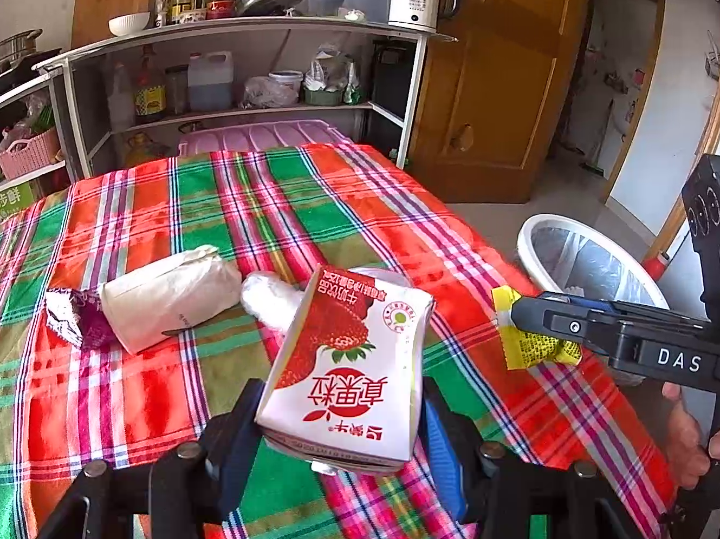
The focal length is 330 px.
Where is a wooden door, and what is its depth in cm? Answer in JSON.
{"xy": [501, 78], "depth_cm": 99.6}
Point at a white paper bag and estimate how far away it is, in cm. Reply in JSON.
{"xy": [170, 297], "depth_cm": 17.9}
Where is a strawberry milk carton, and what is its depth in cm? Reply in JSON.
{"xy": [349, 368], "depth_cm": 10.7}
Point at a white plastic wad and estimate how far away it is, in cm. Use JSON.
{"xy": [268, 297], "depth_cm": 19.3}
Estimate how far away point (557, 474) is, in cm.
6.4
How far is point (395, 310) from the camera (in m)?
0.12
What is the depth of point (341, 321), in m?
0.12
